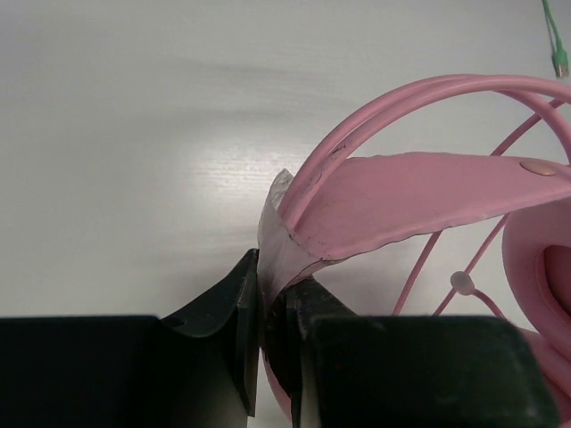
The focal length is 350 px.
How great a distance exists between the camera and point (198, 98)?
0.270m

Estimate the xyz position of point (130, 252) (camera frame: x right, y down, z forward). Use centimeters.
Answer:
(-11.0, 2.3, 24.2)

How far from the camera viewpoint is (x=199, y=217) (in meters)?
0.260

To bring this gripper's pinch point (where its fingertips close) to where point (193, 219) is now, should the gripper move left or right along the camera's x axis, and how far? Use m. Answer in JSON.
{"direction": "left", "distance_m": 0.064}

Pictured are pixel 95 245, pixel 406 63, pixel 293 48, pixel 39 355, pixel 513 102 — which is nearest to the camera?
pixel 39 355

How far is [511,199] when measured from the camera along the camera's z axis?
4.41 inches

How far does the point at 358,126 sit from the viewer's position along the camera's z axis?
0.122 meters

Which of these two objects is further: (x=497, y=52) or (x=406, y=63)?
(x=497, y=52)

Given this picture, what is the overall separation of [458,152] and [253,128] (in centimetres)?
20.8

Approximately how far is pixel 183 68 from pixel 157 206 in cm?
11.0

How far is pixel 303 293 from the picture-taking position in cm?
9.4

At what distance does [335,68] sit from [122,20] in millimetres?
176

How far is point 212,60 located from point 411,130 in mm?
191

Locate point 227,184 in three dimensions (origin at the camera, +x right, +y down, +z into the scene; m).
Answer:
(-0.046, -0.027, 0.270)

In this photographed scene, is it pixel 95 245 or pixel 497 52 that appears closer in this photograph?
pixel 95 245

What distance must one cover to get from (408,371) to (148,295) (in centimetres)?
24.1

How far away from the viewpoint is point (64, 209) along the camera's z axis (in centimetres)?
23.2

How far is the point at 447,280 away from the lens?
1.068 feet

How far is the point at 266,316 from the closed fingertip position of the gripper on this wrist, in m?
0.042

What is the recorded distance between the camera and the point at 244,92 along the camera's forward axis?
28.2 cm

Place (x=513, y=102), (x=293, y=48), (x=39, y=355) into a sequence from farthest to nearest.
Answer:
(x=513, y=102) > (x=293, y=48) > (x=39, y=355)

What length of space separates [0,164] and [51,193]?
34 millimetres

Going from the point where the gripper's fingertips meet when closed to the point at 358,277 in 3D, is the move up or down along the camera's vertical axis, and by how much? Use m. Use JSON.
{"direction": "down", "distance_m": 0.034}

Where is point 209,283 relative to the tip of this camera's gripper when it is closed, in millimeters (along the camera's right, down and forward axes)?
(-52, 32, 107)

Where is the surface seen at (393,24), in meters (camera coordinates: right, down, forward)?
(0.103, -0.191, 0.339)

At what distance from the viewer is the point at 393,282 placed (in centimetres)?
30.7

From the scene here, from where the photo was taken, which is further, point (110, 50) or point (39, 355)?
point (110, 50)
